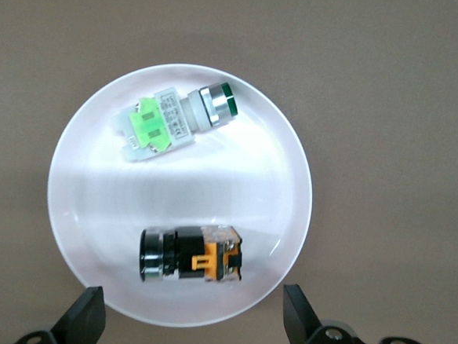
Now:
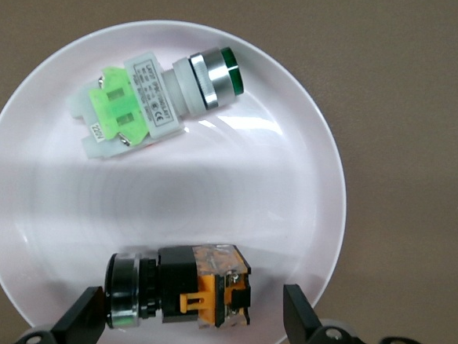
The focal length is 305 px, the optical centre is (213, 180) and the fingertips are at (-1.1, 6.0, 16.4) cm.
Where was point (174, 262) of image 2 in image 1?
[187, 235]
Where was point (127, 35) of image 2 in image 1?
[154, 73]
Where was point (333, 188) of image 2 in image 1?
[303, 184]
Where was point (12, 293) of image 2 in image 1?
[71, 260]
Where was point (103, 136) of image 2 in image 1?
[137, 145]
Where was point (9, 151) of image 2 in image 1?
[68, 155]
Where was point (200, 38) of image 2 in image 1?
[206, 74]
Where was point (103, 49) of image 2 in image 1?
[138, 83]
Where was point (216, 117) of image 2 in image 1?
[217, 131]
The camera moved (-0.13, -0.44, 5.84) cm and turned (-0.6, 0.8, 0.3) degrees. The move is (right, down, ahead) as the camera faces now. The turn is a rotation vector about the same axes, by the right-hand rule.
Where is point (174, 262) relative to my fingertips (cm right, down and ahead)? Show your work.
Same point in image 1: (187, 235)
Lens distortion: small
Corrected for the turn = (187, 235) rotated by (0.6, -0.8, -0.3) degrees = (183, 232)
Shift in y = 232 - 262 = -30 px
Pixels from centre = 232 - 180 = 52 px
Depth = (focal length * move down - pixels from centre * move ahead) / shift = (305 * (-0.44) - 52 * 5.84) / (-30) = (-134.2 - 303.68) / (-30) = -437.88 / (-30) = 14.6 cm
Right of the camera = (x - centre x) * depth / focal length = (174 - 213) * 14.6 / 305 = -1.9 cm
Down from the camera = (y - centre y) * depth / focal length = (262 - 180) * 14.6 / 305 = 3.9 cm
From the fingertips = (right, down, depth) - fingertips = (-1.9, 3.9, 14.6) - (-1.1, 6.0, 16.4) = (-0.8, -2.1, -1.8) cm
If I closed now, would that point be between the fingertips? no
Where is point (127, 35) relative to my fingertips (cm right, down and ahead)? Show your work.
Same point in image 1: (154, 73)
Lens distortion: small
Corrected for the turn = (154, 73) rotated by (0.6, -0.8, -0.3) degrees = (149, 69)
Shift in y = 69 - 35 = 34 px
Pixels from centre = 69 - 180 = -111 px
Depth = (focal length * move down - pixels from centre * move ahead) / shift = (305 * (-0.44) - (-111) * 5.84) / 34 = (-134.2 - (-648.24)) / 34 = 514.04 / 34 = 15.1 cm
Right of the camera = (x - centre x) * depth / focal length = (127 - 213) * 15.1 / 305 = -4.3 cm
Down from the camera = (y - centre y) * depth / focal length = (35 - 180) * 15.1 / 305 = -7.2 cm
From the fingertips = (right, down, depth) - fingertips = (-4.3, -7.2, 15.1) - (-1.1, 6.0, 16.4) = (-3.2, -13.2, -1.3) cm
If I closed now, would that point be between the fingertips? no
